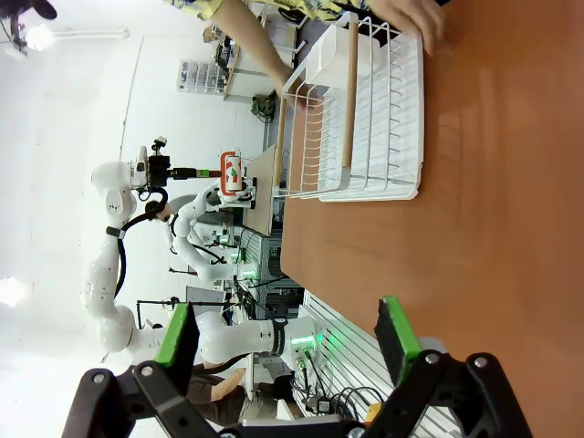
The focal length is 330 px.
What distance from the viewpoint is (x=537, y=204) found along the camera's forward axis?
0.982 ft

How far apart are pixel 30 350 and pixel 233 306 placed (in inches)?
117.00

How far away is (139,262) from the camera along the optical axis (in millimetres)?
3585

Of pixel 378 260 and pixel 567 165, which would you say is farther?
pixel 378 260

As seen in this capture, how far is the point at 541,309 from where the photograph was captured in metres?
0.280

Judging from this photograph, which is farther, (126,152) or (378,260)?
(126,152)

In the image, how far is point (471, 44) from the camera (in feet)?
1.275

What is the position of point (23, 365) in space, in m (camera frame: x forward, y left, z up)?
(2.865, 3.382, -1.758)

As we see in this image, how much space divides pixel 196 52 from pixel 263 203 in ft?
9.432

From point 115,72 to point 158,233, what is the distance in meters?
2.111

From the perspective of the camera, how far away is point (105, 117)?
3.384 m

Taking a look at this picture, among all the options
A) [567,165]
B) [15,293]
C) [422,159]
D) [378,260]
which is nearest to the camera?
[567,165]

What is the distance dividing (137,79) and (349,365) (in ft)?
13.213

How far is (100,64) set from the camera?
3327 mm

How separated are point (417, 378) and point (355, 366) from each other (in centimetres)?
78.1

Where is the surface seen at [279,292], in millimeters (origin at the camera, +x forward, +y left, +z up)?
(2080, 83, -427)

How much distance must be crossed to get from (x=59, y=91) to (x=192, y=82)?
1756 millimetres

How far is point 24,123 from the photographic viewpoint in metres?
3.004

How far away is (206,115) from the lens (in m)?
3.823

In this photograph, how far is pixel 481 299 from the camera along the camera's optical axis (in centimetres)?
37.3

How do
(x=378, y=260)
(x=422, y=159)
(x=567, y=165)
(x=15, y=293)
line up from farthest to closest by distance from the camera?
(x=15, y=293) → (x=378, y=260) → (x=422, y=159) → (x=567, y=165)

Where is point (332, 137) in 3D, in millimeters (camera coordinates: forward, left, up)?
(907, -113, 249)

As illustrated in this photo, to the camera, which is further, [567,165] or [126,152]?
[126,152]
